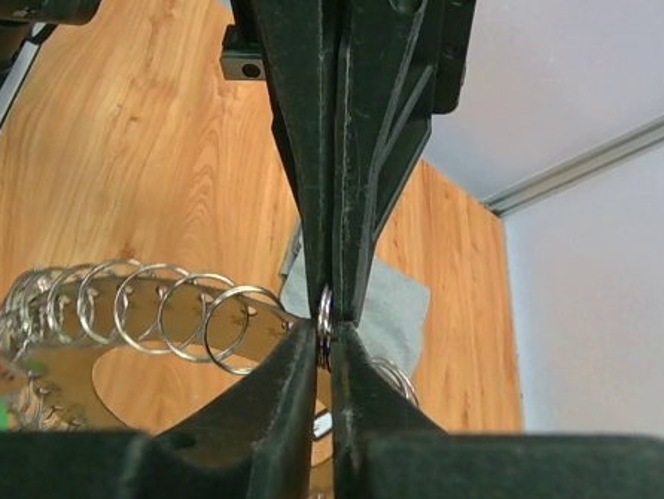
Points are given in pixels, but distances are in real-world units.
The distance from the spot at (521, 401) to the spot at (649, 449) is 84.6 cm.
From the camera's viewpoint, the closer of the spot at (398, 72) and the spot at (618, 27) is the spot at (398, 72).
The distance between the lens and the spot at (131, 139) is 50.8 cm.
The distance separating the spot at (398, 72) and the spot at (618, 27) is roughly 72.2 cm.
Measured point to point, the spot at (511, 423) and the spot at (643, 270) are 28.0 cm apart.
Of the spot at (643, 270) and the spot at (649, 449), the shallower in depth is the spot at (649, 449).
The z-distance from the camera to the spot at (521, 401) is 81.4 cm.
